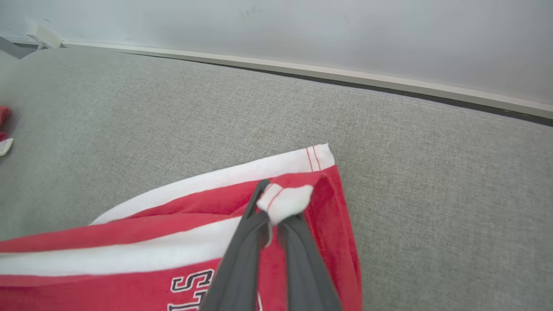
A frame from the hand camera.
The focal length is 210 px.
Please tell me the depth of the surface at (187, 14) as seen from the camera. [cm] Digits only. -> 44.6
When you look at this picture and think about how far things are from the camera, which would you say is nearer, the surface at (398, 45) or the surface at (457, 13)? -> surface at (457, 13)
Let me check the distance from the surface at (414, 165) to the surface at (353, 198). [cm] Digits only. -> 4.7
